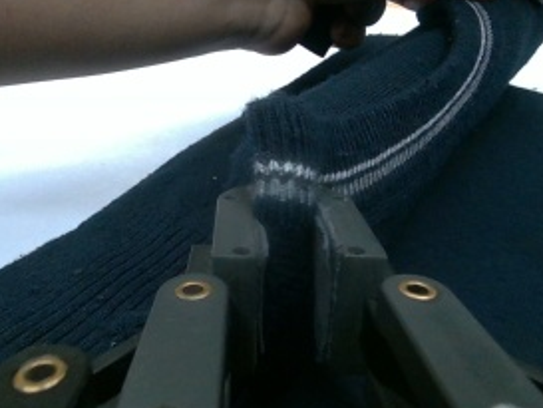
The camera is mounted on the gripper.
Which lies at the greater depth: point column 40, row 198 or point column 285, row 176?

point column 40, row 198

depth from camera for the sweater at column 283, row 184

~101 mm

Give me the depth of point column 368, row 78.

~171 mm

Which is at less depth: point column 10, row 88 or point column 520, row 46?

point column 520, row 46

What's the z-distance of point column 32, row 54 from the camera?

~151 mm

